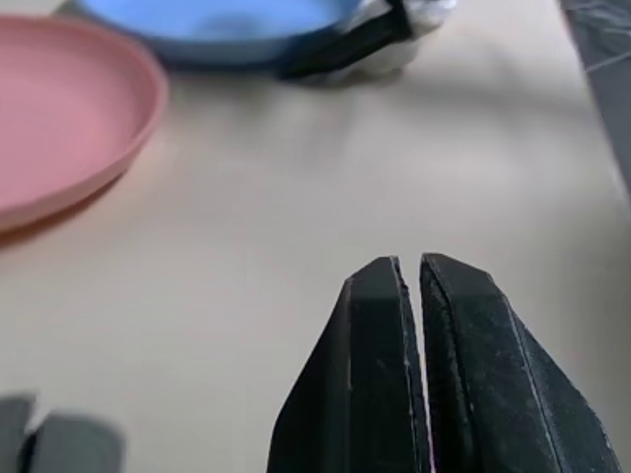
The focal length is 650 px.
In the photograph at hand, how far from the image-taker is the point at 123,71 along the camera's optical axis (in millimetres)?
354

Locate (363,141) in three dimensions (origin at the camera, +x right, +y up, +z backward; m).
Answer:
(0.026, 0.051, -0.343)

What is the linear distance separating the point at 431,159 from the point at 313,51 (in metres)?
0.106

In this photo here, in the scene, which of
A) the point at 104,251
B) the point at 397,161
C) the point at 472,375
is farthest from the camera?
the point at 397,161

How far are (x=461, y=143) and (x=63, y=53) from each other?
0.229 m

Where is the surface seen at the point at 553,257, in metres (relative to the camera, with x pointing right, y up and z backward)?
(0.107, -0.010, -0.285)

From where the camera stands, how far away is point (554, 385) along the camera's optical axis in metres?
0.068

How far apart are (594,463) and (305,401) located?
0.098 feet

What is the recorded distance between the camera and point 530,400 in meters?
0.065

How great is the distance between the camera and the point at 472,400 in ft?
0.211

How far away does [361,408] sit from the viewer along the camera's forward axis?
0.064 metres

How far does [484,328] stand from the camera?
7.4cm

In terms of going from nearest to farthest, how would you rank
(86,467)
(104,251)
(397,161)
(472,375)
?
(472,375)
(86,467)
(104,251)
(397,161)

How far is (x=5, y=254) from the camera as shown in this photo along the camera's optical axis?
10.43 inches

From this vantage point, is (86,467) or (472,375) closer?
(472,375)

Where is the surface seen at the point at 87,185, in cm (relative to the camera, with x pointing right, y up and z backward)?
(-9.7, 2.2, -28.1)

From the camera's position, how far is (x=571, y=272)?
278mm

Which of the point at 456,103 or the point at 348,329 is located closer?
the point at 348,329

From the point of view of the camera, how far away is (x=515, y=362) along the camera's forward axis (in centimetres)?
6.9

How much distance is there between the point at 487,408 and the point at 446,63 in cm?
38.7

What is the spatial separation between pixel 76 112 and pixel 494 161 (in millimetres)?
218

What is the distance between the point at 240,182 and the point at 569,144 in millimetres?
185
